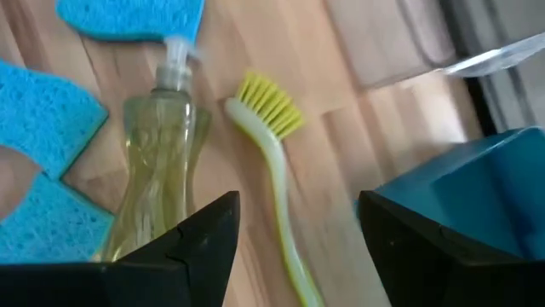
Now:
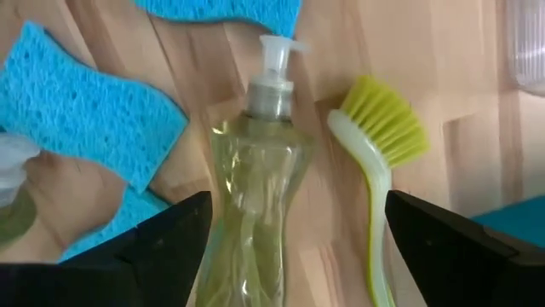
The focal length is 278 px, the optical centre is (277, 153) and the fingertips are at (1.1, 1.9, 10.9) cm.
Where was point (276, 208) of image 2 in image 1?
[179, 159]
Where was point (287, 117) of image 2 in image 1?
[186, 91]
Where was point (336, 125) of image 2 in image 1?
[230, 107]
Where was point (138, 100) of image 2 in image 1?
[62, 90]
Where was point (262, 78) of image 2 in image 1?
[166, 63]
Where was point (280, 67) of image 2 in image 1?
[179, 57]
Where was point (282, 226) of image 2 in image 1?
[186, 179]
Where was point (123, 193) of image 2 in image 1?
[33, 178]
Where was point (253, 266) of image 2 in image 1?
[156, 212]
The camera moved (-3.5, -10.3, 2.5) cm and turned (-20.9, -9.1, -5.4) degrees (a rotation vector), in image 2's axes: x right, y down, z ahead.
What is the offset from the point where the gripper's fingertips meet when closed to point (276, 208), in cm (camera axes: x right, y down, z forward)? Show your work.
Match in image 1: (179, 159)
Lens distortion: small
Corrected for the turn = (179, 159) rotated by (20.9, 9.1, 5.4) degrees = (227, 48)
Shift in y = 48 − 208 = -160 px
Pixels from centre = 48 − 153 = -105 px
Depth = (focal length × move down − pixels from centre × move ahead) / shift = (278 × (-10.3) − (-105) × 2.5) / (-160) = (-2863.4 − (-262.5)) / (-160) = -2600.9 / (-160) = 16.3 cm
Right of the camera = (x − centre x) × depth / focal length = (276 − 277) × 16.3 / 278 = -0.1 cm
Down from the camera = (y − centre y) × depth / focal length = (208 − 153) × 16.3 / 278 = 3.2 cm
Offset = (right, down, depth) − fingertips = (-0.1, 3.2, 16.3) − (1.1, 1.9, 10.9) = (-1.2, 1.3, 5.4) cm
Between the fingers? no
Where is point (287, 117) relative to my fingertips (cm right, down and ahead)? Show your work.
Match in image 1: (186, 91)
Lens distortion: small
Corrected for the turn = (186, 91) rotated by (20.9, 9.1, 5.4) degrees = (234, -33)
Shift in y = -33 − 117 = -150 px
Pixels from centre = -33 − 153 = -186 px
Depth = (focal length × move down − pixels from centre × move ahead) / shift = (278 × (-10.3) − (-186) × 2.5) / (-150) = (-2863.4 − (-465)) / (-150) = -2398.4 / (-150) = 16.0 cm
Right of the camera = (x − centre x) × depth / focal length = (287 − 277) × 16.0 / 278 = 0.6 cm
Down from the camera = (y − centre y) × depth / focal length = (117 − 153) × 16.0 / 278 = -2.1 cm
Offset = (right, down, depth) − fingertips = (0.6, -2.1, 16.0) − (1.1, 1.9, 10.9) = (-0.5, -4.0, 5.1) cm
Between the fingers? no
